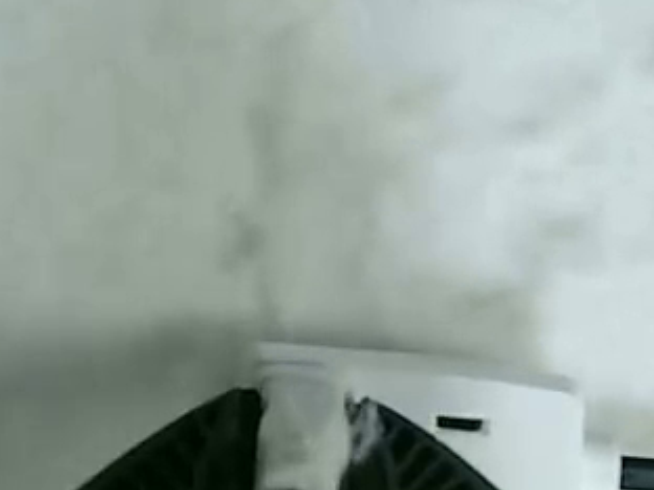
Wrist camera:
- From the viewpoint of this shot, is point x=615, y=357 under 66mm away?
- No
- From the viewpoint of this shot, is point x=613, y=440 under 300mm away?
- Yes
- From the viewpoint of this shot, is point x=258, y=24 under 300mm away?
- Yes
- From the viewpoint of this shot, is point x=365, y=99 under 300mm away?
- Yes
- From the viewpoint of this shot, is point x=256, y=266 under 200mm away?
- Yes
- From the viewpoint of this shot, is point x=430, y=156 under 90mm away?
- No
